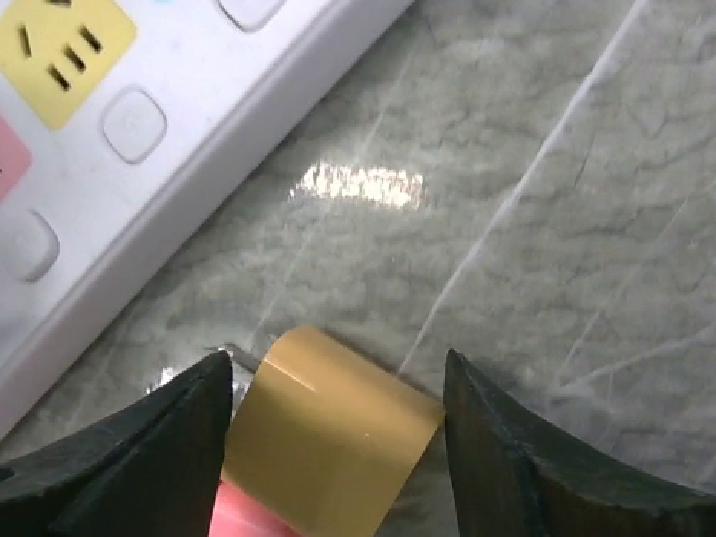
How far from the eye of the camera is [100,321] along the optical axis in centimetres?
16.6

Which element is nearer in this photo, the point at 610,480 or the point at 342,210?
the point at 610,480

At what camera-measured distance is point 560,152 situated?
0.150 m

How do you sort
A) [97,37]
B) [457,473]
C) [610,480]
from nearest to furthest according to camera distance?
[610,480] < [457,473] < [97,37]

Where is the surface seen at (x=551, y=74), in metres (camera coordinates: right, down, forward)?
(0.048, -0.048, 0.151)

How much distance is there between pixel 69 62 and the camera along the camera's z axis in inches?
5.91

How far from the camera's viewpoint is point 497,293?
0.153m

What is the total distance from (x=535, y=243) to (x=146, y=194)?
0.313ft

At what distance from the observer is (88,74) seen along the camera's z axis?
14.9cm

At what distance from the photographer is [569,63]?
15.0cm

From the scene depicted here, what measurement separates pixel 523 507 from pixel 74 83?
0.140 metres

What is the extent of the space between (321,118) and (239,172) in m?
0.029

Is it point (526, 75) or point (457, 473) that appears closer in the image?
point (457, 473)

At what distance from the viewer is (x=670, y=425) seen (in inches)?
5.59

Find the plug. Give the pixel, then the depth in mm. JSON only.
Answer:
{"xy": [330, 464], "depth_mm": 135}

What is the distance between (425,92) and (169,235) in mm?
76

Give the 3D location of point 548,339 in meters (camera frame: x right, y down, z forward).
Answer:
(0.047, 0.018, 0.149)

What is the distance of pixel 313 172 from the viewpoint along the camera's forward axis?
0.166 m
